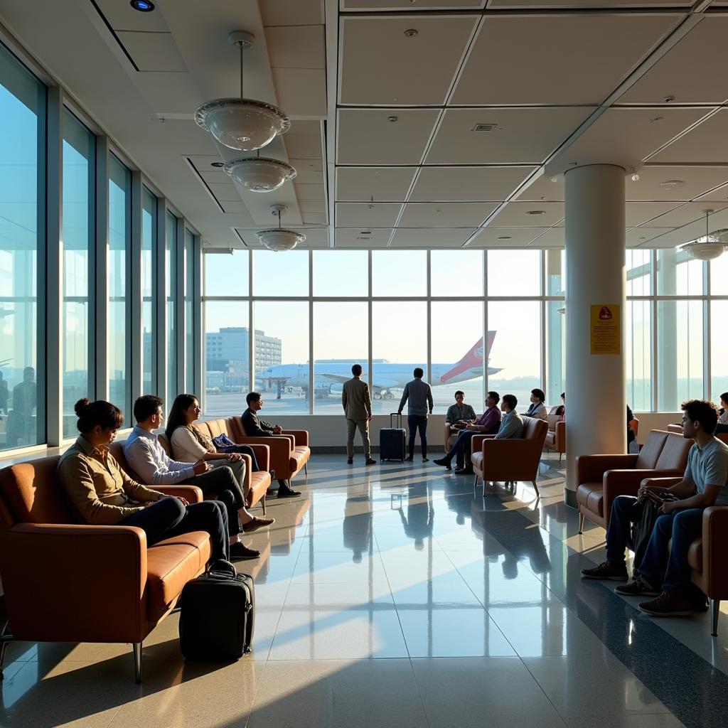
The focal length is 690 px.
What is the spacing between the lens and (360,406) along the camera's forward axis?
38.9ft

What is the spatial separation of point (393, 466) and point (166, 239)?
5.05 metres

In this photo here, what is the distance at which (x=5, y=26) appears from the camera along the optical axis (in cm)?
483

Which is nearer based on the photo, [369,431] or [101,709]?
[101,709]

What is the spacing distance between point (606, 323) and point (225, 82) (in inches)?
180

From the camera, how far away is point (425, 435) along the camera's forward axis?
12.2m

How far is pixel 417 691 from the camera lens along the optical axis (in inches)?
122

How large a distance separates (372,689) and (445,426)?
9.47 m

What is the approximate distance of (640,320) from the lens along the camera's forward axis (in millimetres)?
14664

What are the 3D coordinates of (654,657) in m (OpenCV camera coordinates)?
(1.46, 1.48, 3.47)

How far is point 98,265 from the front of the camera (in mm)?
6879

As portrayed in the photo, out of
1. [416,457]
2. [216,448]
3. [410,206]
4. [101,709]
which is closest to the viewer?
[101,709]

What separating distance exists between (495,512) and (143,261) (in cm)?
539

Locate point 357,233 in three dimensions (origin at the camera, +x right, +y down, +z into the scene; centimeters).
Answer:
(-11, -217, 1144)

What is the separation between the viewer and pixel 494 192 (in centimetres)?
881

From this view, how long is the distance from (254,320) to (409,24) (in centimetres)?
969

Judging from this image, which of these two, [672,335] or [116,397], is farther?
[672,335]

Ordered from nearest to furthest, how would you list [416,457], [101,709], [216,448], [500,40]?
[101,709], [500,40], [216,448], [416,457]

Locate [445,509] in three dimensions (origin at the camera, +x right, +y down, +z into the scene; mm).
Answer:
(886, 1582, 7492)

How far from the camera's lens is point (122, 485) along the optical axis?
4.24m

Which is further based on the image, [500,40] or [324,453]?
[324,453]

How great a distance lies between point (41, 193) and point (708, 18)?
5.04 metres

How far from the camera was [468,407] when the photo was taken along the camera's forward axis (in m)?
12.0
